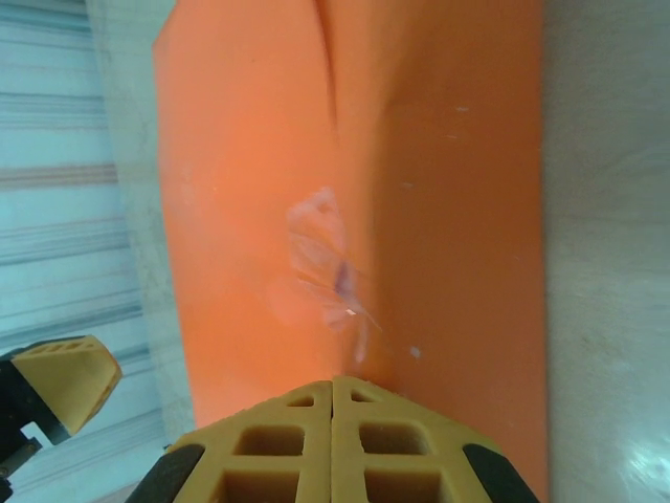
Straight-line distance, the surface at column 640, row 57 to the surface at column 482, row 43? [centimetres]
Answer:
4.5
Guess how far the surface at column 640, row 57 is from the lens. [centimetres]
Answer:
9.8
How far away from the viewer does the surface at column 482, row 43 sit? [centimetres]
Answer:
8.5
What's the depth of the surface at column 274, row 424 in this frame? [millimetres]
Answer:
72
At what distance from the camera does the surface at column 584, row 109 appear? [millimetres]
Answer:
110
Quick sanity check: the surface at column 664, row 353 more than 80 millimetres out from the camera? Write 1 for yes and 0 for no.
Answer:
1
